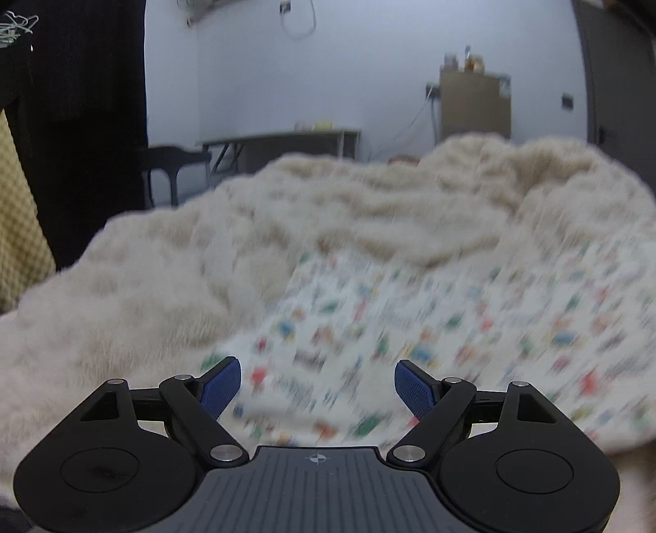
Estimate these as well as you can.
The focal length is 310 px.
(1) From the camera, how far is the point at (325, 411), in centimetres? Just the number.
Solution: 18.2
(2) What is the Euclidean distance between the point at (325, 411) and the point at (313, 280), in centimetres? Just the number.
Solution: 15.8
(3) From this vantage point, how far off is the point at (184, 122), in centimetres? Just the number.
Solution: 193.9
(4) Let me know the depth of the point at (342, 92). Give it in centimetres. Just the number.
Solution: 168.0
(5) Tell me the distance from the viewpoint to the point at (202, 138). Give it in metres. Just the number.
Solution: 2.148
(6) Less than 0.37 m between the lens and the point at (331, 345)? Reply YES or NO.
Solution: YES
